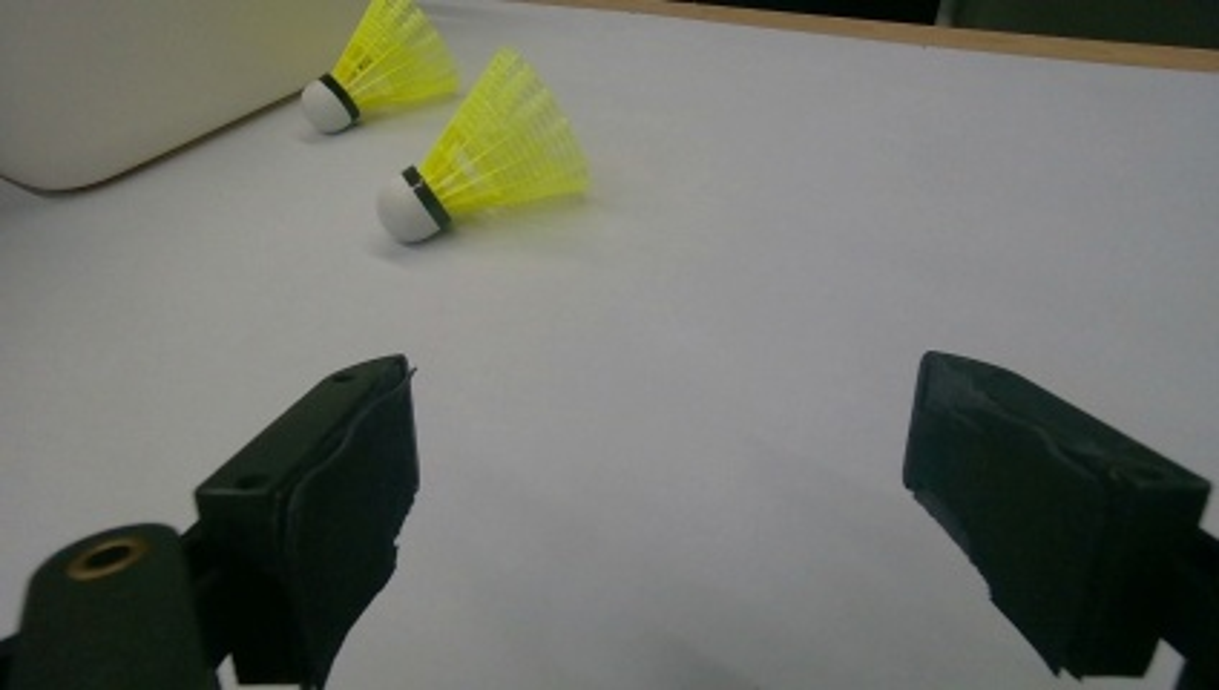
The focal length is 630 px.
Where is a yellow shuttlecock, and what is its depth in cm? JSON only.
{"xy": [395, 70], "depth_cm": 33.1}
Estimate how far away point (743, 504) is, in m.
0.16
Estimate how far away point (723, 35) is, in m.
0.40
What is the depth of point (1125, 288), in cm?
20.5
